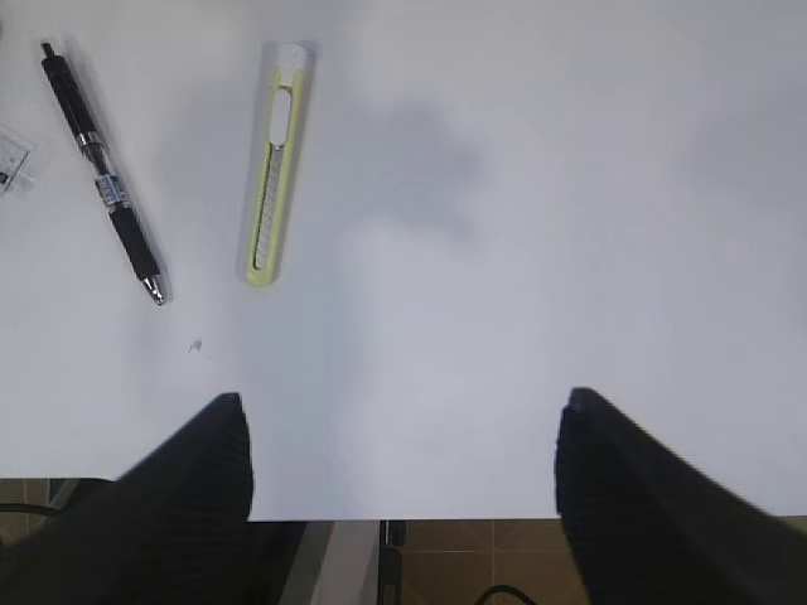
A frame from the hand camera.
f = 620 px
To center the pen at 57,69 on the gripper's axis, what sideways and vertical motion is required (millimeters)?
170 millimeters to the left, 39 millimeters up
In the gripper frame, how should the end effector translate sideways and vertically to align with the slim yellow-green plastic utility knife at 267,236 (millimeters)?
66 millimeters to the left, 42 millimeters down
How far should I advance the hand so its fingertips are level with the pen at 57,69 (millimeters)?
239 millimeters
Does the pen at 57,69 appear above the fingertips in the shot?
yes
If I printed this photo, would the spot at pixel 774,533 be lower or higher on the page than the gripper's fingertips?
lower
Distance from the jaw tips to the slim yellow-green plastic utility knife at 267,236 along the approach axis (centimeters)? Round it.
21 centimeters
